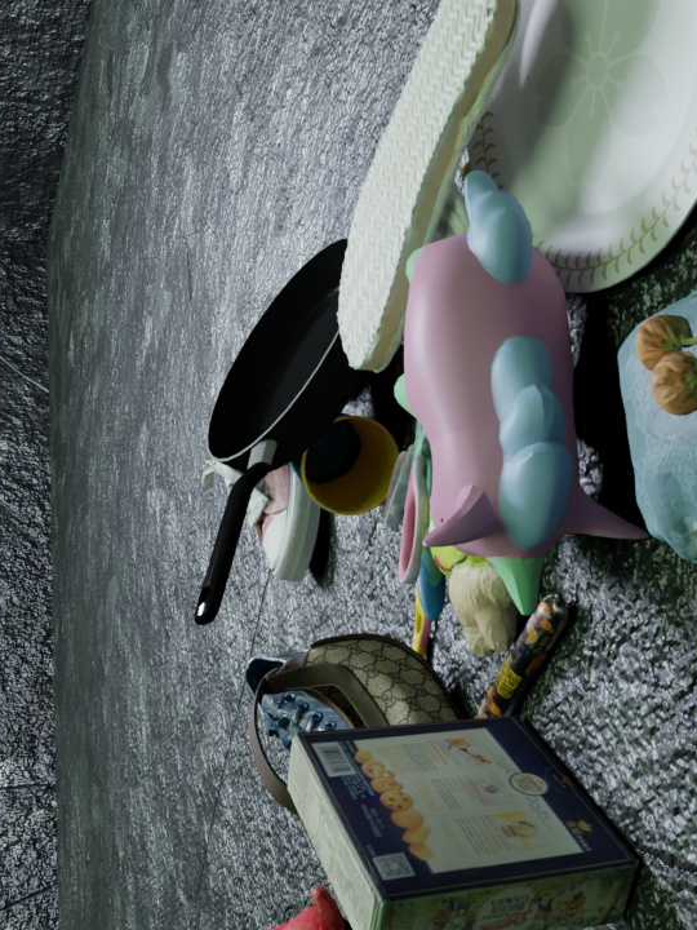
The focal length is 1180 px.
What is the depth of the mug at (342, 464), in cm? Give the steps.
Edges: (298, 462), (396, 462)
Physical span across the line of sight ~ 7.9 cm
Span in the image = 396 - 298 = 98 px
Depth = focal length * physical span / span in the image = 1180 * 7.9 / 98 = 95.1 cm
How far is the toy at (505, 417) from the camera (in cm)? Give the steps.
Edges: (475, 169), (528, 612)
Physical span across the line of sight ~ 24.1 cm
Span in the image = sqrt((528 - 475)**2 + (612 - 169)**2) = 446 px
Depth = focal length * physical span / span in the image = 1180 * 24.1 / 446 = 63.8 cm
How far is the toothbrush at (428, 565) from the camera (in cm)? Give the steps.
Edges: (430, 446), (430, 620)
Physical span across the line of sight ~ 12.2 cm
Span in the image = 620 - 446 = 174 px
Depth = focal length * physical span / span in the image = 1180 * 12.2 / 174 = 82.7 cm
